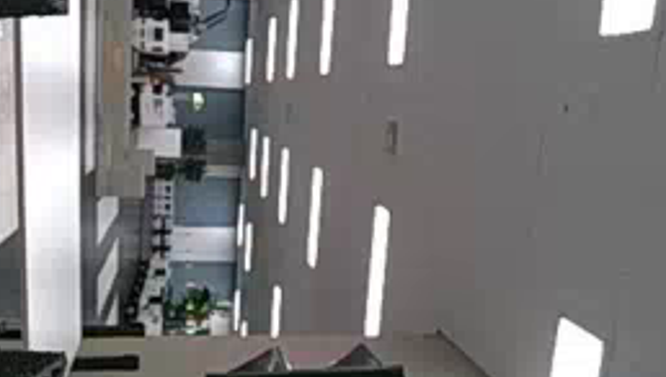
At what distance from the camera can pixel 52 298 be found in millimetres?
1390

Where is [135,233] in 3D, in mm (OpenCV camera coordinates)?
(-4105, 939, 11282)

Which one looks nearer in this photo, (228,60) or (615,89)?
(615,89)

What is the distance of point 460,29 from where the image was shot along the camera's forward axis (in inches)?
139.44

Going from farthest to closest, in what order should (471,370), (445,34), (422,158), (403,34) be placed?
(403,34) → (422,158) → (445,34) → (471,370)

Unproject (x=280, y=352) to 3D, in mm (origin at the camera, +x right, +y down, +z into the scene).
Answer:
(-213, 645, 2196)

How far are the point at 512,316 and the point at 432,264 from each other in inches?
38.28

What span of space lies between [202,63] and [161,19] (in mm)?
2227

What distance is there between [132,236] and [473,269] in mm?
8993

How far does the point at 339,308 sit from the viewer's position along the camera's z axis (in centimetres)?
592.0

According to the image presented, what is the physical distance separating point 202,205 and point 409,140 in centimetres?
772.4

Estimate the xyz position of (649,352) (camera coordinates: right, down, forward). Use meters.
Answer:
(1.104, 0.577, 2.076)

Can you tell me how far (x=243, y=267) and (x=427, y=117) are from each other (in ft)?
25.36

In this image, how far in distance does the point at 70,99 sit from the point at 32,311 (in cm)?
60.3

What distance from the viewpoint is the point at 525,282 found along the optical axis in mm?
2804

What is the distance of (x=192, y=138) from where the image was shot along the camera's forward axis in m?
11.17

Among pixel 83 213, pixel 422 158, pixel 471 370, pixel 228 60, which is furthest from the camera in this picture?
pixel 228 60

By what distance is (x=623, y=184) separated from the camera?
2212 mm

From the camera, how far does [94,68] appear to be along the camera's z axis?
19.196 feet

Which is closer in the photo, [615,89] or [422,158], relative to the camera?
[615,89]

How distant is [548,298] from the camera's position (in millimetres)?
2629

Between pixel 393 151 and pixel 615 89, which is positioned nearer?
pixel 615 89

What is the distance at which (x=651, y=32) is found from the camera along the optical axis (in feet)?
6.87
